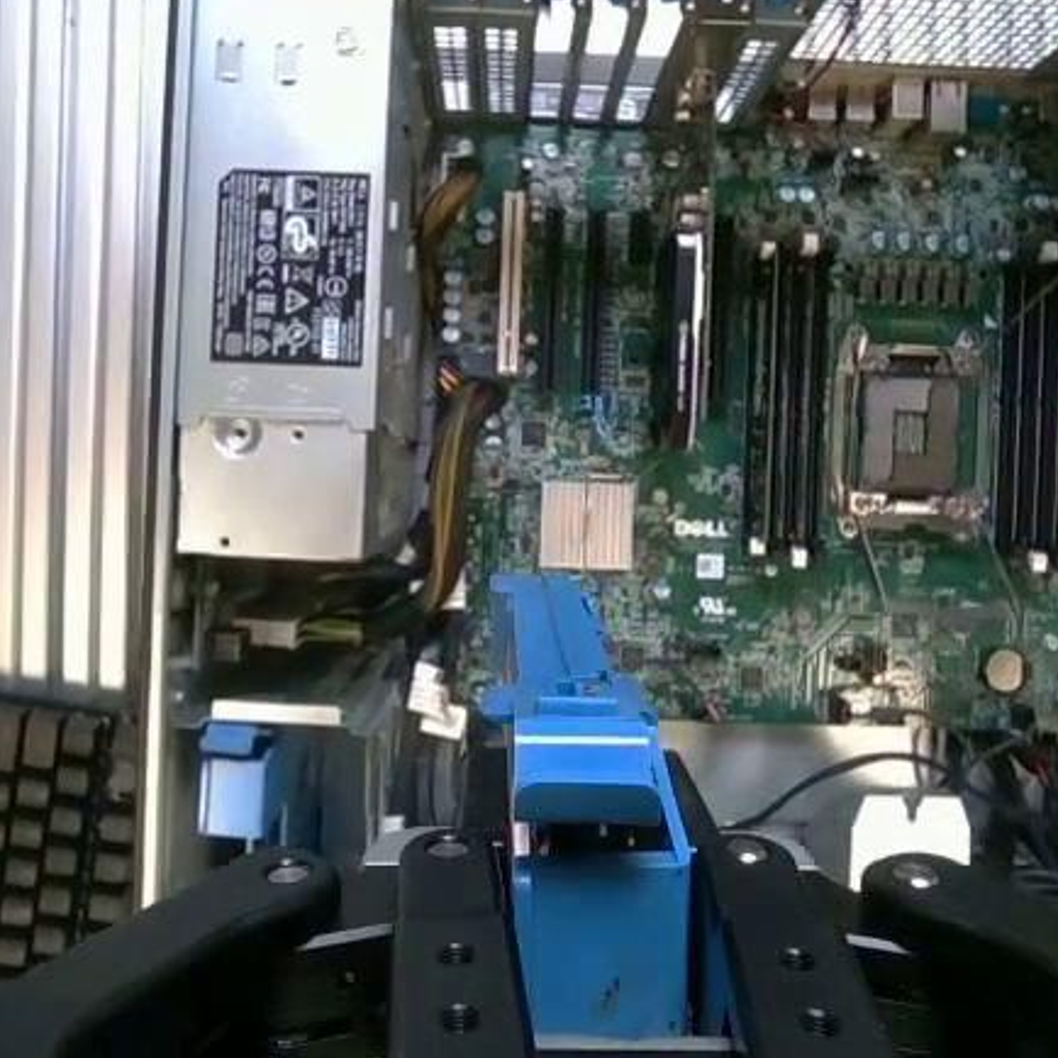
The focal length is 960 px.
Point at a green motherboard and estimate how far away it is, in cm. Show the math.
Pixel: (895, 342)
Edges: (767, 130), (767, 720)
Size in pixels = 720 - 130 = 590 px
Real size ≈ 28.8 cm
Depth = focal length · real size / size in pixels = 960 · 28.8 / 590 = 46.9 cm
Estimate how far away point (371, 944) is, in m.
0.097
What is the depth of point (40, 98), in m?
0.488
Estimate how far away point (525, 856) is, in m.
0.112
